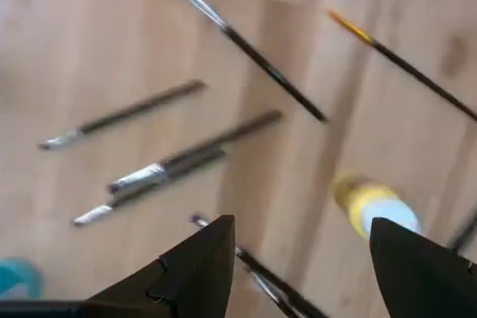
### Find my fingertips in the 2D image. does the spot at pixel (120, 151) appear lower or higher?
In the 2D image, the spot at pixel (120, 151) appears higher than the fingertips.

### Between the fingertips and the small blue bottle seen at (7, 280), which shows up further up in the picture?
The fingertips are further up in the picture.

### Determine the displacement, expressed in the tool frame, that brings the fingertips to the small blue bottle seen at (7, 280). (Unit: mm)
The hand-frame displacement from the fingertips to the small blue bottle seen at (7, 280) is 216 millimeters left, 108 millimeters down and 123 millimeters forward.

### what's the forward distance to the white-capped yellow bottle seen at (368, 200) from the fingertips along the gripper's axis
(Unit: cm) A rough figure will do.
The white-capped yellow bottle seen at (368, 200): 8 centimeters.

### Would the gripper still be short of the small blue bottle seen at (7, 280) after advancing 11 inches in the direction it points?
No

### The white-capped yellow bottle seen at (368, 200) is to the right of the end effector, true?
Yes

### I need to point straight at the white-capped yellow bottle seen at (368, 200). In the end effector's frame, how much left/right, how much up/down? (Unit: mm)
The gripper should go 44 millimeters right and 24 millimeters down.

